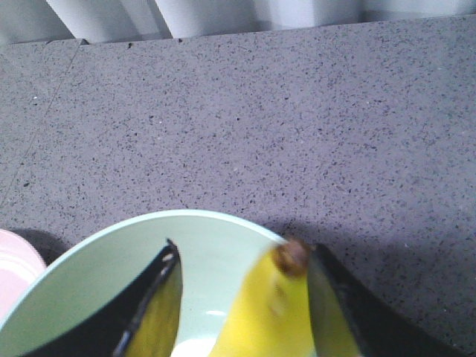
In the direction the fingers point, how far is the bowl located at 220,245 ahead of the jaws?
=> 7.9 cm
Can you tell me the distance from the gripper's fingers to the pink plate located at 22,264?
=> 25.1 cm
Before grasping the bowl located at 220,245, should you move the gripper right?
=> nope
